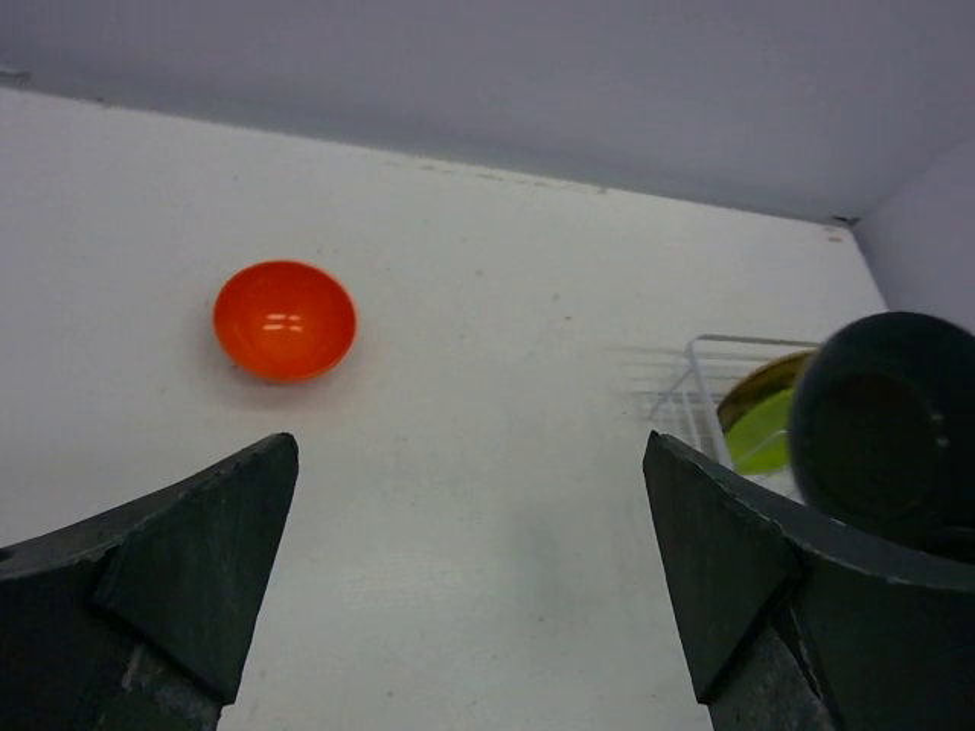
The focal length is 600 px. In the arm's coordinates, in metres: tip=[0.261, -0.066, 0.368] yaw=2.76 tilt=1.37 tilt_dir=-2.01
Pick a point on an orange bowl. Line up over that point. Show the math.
Orange bowl: at (282, 312)
Spot straight below the gripper: (332, 627)
Error right in the image ≈ -0.078 m
Error up in the image ≈ 0.247 m
Image right, in the arm's axes = (cos(yaw), sin(yaw)) = (cos(2.76), sin(2.76)) = (-0.928, 0.372)
Image up, in the arm's axes = (-sin(yaw), cos(yaw)) = (-0.372, -0.928)
Move = error right × image right + error up × image up = -0.078 × (-0.928, 0.372) + 0.247 × (-0.372, -0.928) = (-0.019, -0.258) m
Target = tip + move = (0.261, -0.066) + (-0.019, -0.258) = (0.242, -0.324) m
Length of the move = √((-0.019)² + (-0.258)²) = 0.259 m
Lined up to begin with (within 0.02 m)? 0.259 ≥ 0.02, so no
